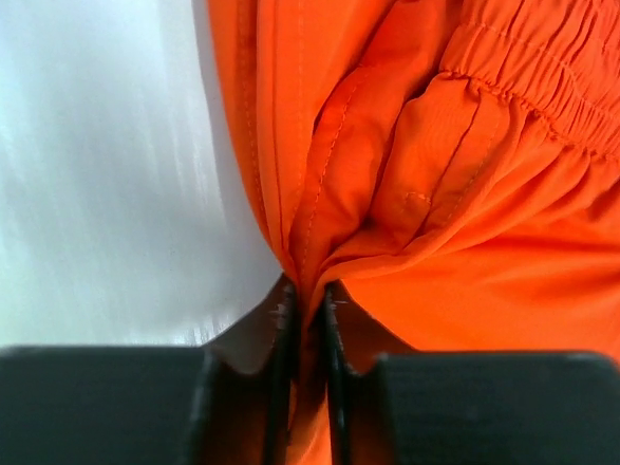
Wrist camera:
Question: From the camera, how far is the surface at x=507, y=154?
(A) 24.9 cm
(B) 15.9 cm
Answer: (B) 15.9 cm

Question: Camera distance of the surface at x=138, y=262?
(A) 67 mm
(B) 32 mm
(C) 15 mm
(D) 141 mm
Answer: (D) 141 mm

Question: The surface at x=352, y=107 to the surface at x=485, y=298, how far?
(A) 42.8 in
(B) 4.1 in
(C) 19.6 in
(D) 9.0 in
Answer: (B) 4.1 in

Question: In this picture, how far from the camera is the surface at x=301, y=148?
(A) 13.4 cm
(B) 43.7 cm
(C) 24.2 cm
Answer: (A) 13.4 cm

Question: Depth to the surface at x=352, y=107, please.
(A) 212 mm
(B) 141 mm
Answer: (B) 141 mm

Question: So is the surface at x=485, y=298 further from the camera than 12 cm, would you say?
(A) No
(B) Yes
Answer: (B) Yes

